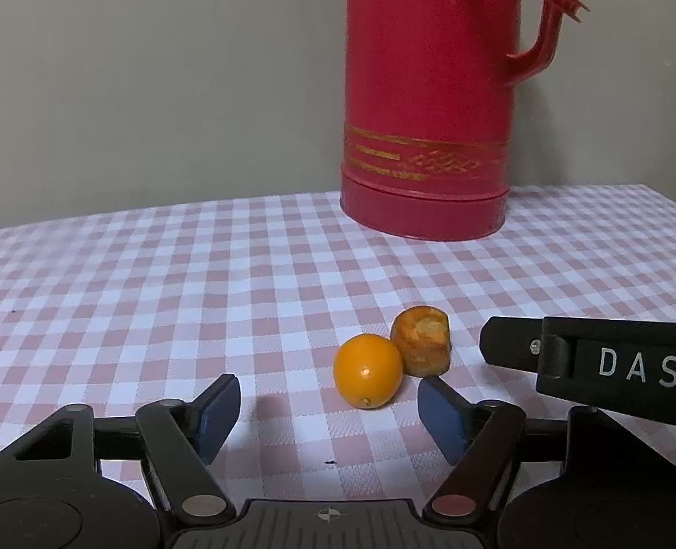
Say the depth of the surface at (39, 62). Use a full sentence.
The image puts the surface at (39, 62) at a depth of 0.315 m.
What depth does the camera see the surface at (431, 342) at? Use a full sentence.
The estimated depth of the surface at (431, 342) from the camera is 0.191 m.
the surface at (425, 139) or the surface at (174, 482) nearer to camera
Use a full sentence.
Between the surface at (425, 139) and the surface at (174, 482), the lens is nearest to the surface at (174, 482).
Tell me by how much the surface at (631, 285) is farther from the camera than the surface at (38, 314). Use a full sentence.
Along the optical axis, the surface at (631, 285) is offset behind the surface at (38, 314) by 0.040 m.
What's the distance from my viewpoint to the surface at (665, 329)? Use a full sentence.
Relative to the camera, the surface at (665, 329) sits at a depth of 0.075 m.
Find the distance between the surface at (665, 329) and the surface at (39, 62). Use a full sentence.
Between the surface at (665, 329) and the surface at (39, 62), the distance is 0.503 m.
